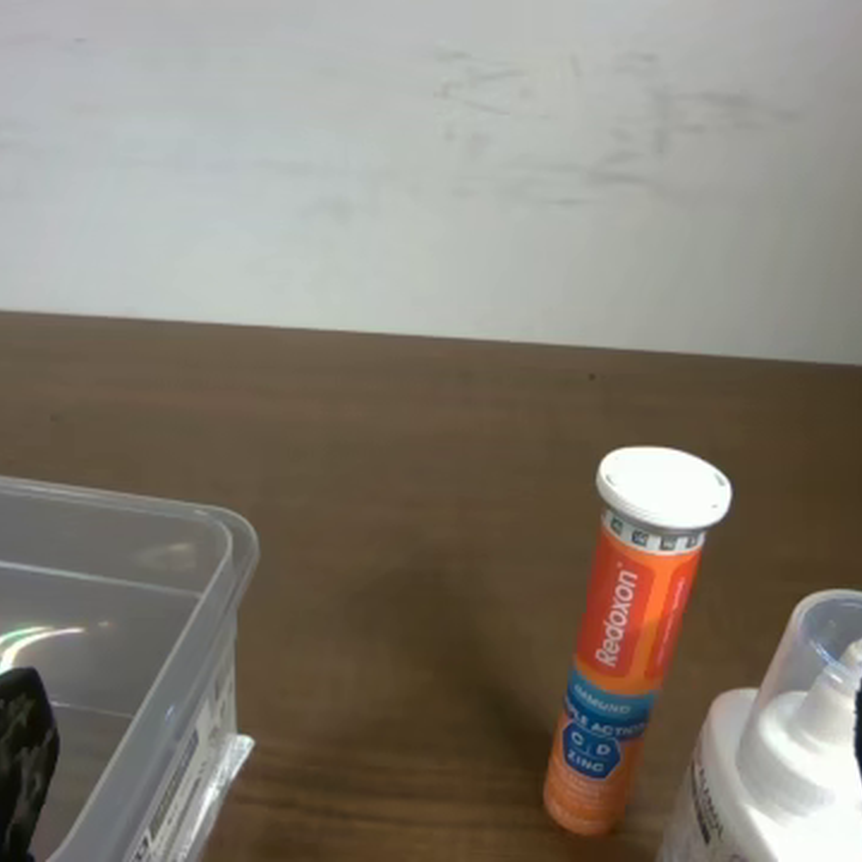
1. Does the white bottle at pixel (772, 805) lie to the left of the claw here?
no
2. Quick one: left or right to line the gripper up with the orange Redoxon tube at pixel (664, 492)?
right
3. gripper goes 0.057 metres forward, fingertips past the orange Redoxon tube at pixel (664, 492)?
no
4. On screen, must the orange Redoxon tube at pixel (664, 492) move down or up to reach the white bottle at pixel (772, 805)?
down
